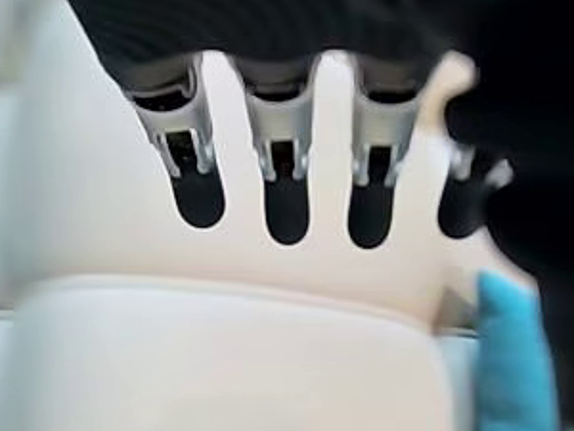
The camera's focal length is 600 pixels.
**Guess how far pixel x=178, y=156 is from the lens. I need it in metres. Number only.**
0.165

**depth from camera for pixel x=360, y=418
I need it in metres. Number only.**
0.372

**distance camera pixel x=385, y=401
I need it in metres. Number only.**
0.385

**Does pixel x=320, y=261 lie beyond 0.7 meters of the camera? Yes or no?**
No.

